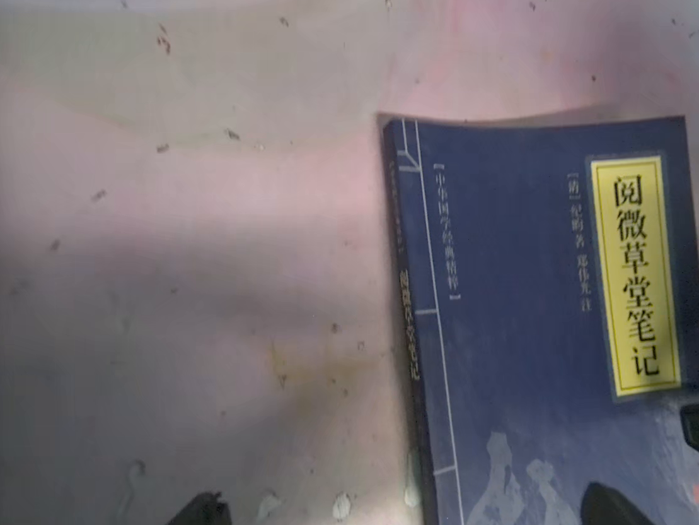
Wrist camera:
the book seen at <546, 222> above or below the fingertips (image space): above
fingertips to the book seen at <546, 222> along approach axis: 9.1 centimeters
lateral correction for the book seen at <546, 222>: right
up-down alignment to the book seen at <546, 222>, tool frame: 2.3 centimeters up
